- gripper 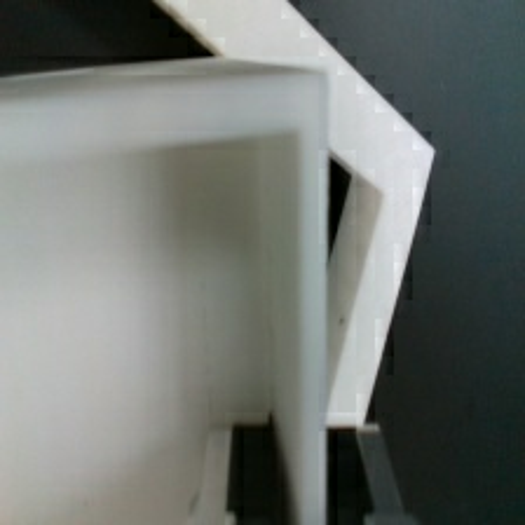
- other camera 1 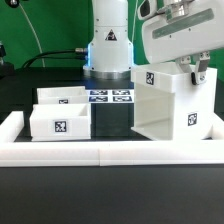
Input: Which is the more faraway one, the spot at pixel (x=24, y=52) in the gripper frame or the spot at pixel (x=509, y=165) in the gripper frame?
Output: the spot at pixel (x=509, y=165) in the gripper frame
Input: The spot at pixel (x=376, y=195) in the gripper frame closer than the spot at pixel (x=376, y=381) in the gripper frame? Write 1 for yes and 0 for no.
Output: 1
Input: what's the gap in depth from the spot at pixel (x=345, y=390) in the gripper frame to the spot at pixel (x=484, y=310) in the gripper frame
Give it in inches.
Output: 2.1in
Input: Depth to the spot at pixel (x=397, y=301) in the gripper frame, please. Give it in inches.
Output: 8.3in
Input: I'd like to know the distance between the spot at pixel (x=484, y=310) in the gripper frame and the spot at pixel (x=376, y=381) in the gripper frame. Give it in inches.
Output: 3.0in
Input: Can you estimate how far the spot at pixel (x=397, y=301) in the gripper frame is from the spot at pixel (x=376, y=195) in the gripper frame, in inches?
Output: 2.2in
